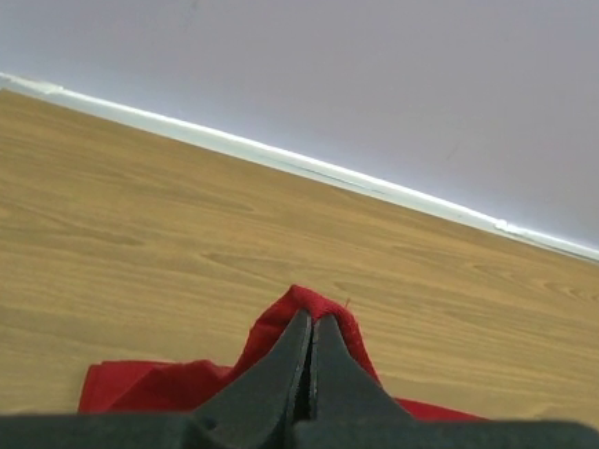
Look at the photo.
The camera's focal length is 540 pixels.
Q: what depth is pixel [232, 434] at
In cm, please.
A: It's roughly 6.9 cm from the lens.
Q: Give me the range from the camera to pixel [382, 336]. In cm, please.
A: Somewhere near 47.3 cm.
Q: How far is pixel [232, 434] from pixel [79, 395] in cm?
A: That's roughly 33.9 cm.
Q: which is nearer, pixel [79, 395] or pixel [189, 435]
A: That would be pixel [189, 435].
Q: Need depth of pixel [148, 284] from the camera. In cm, please.
A: 44.3 cm.
